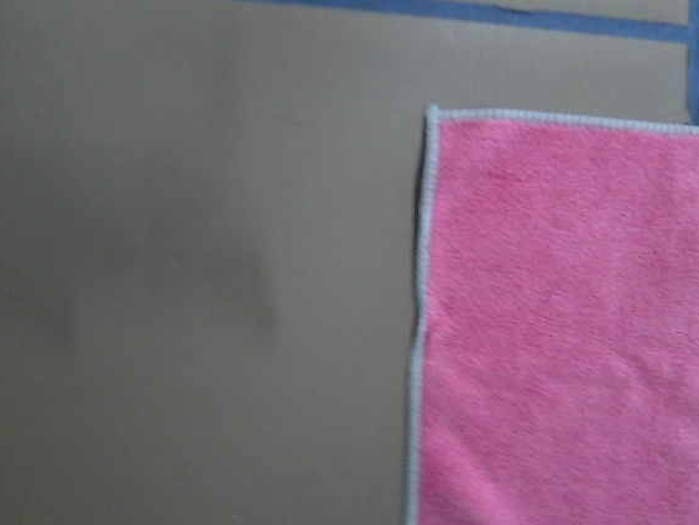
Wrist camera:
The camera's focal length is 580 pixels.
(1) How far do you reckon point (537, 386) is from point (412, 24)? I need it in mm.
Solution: roughly 193 mm
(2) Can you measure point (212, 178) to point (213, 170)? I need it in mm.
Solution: roughly 4 mm
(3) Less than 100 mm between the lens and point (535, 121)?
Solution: nope
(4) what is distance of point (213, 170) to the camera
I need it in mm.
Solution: roughly 276 mm
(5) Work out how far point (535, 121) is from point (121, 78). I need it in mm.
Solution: roughly 205 mm
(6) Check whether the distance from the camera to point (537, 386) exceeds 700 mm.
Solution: nope
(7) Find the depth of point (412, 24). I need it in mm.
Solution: roughly 292 mm
